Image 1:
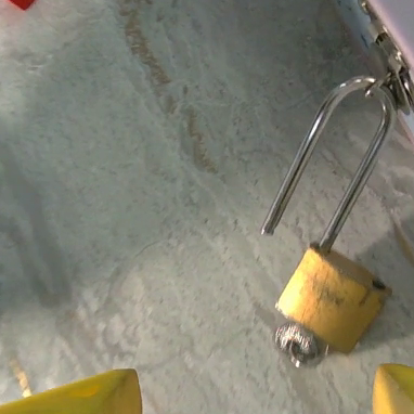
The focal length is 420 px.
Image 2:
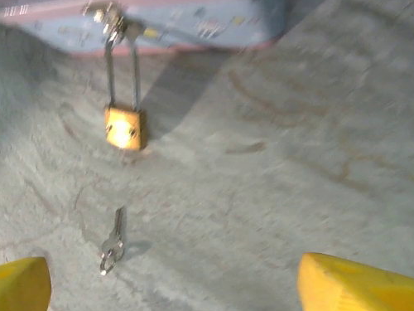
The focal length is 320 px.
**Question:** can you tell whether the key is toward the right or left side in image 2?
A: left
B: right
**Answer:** A

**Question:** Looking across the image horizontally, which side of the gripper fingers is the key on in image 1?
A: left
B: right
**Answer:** B

